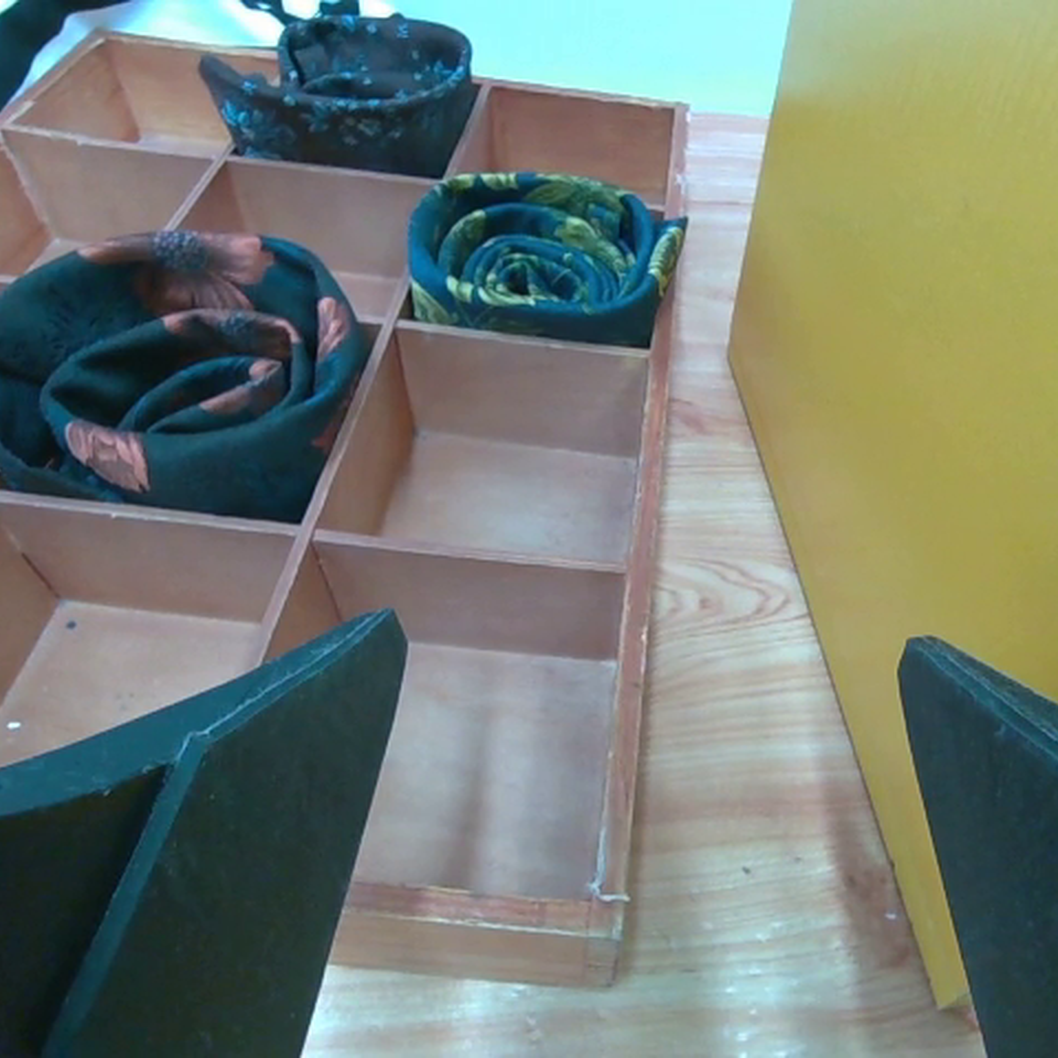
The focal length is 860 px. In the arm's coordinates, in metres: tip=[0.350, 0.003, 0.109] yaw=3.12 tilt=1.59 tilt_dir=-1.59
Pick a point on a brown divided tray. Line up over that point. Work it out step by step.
Brown divided tray: pixel (488, 501)
Going straight down, the gripper lands at: (635, 774)
Offset right in the image ~ -0.051 m
Offset up in the image ~ 0.113 m
Image right, in the arm's axes = (cos(yaw), sin(yaw)) = (cos(3.12), sin(3.12)) = (-1.000, 0.022)
Image up, in the arm's axes = (-sin(yaw), cos(yaw)) = (-0.022, -1.000)
Move = offset right * image right + offset up * image up = -0.051 * (-1.000, 0.022) + 0.113 * (-0.022, -1.000) = (0.049, -0.114) m
Goal = tip + move = (0.350, 0.003) + (0.049, -0.114) = (0.399, -0.111) m
Length of the move = sqrt(0.049**2 + (-0.114)**2) = 0.124 m
Lined up already (within 0.02 m)? 0.124 >= 0.02, so no
